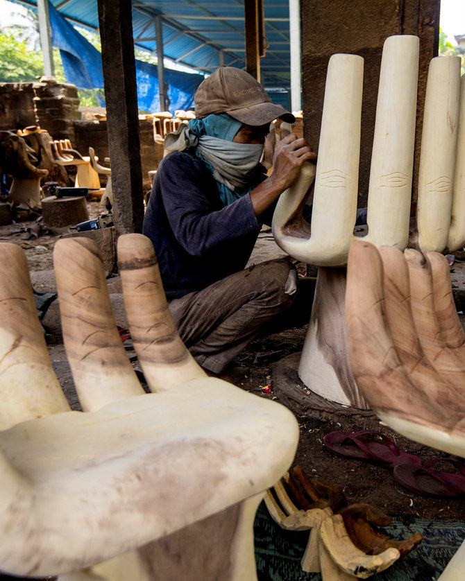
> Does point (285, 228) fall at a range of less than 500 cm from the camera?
yes
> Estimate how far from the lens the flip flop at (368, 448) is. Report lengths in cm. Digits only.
189.0
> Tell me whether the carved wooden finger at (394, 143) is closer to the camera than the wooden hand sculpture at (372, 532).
no
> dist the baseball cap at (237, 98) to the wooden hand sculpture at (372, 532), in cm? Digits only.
116.4
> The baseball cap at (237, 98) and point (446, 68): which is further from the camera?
baseball cap at (237, 98)
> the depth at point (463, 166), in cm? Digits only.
187.4
